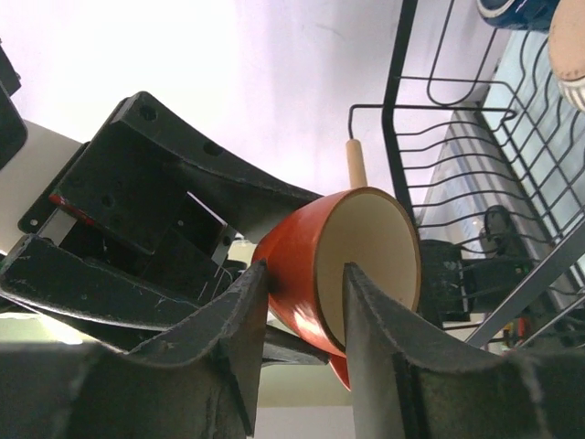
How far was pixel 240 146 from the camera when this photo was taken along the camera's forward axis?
2.286 feet

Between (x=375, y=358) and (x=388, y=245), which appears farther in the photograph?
(x=388, y=245)

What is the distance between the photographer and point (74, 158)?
0.18 metres

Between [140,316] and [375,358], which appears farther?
[140,316]

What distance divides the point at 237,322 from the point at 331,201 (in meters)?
0.07

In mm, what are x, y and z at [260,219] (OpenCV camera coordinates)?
(-16, 0, 200)

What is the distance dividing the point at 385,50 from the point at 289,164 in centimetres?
25.8

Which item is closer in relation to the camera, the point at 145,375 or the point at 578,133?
the point at 145,375

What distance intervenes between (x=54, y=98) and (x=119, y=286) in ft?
1.98

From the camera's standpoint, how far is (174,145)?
182 millimetres

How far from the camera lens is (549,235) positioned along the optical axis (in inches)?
15.32

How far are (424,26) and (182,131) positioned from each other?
475 millimetres

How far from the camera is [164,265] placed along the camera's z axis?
0.634 feet

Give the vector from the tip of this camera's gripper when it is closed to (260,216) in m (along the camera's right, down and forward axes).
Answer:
(-0.021, -0.019, 0.048)

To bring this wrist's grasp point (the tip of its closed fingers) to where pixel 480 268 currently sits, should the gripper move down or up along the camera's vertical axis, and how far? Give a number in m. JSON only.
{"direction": "down", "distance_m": 0.037}

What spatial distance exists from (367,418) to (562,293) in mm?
345

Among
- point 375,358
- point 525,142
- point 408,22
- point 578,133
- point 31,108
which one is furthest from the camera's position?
point 31,108

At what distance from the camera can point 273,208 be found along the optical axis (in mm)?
189

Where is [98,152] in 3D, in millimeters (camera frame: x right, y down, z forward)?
(-84, -29, 173)

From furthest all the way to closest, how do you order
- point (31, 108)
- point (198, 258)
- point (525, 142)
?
point (31, 108) → point (525, 142) → point (198, 258)

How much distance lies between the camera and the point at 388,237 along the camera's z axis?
0.16 metres

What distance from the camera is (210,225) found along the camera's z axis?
231 millimetres

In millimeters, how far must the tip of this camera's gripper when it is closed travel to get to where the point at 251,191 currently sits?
51

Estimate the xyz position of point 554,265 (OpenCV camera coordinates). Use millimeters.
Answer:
(112, 20, 162)

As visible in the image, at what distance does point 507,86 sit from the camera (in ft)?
1.49

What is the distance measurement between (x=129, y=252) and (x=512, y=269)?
0.39m

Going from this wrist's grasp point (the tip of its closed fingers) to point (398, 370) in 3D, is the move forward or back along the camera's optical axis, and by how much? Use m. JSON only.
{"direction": "back", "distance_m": 0.093}
